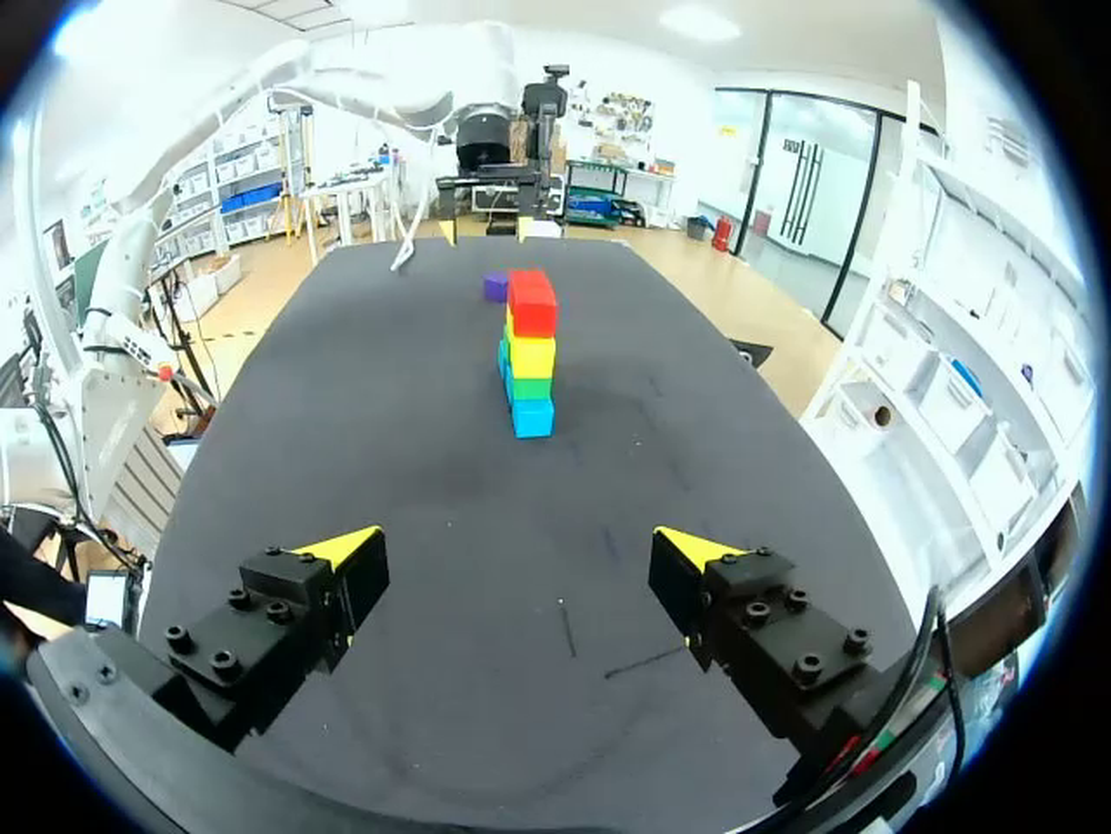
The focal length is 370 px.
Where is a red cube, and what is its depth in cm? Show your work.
Location: (533, 304)
Edge pixels: (509, 303), (558, 303)
Apparent span = 558 - 509 = 49 px
Physical span ≈ 3.5 cm
Distance from the camera = focal length × physical span / apparent span = 370 × 3.5 / 49 = 26.4 cm
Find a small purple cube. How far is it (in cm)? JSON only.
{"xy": [495, 282], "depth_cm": 49.5}
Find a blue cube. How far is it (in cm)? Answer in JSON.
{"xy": [533, 416], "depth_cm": 30.5}
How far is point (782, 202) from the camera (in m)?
2.907
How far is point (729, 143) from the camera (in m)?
3.186
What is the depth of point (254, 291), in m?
2.250
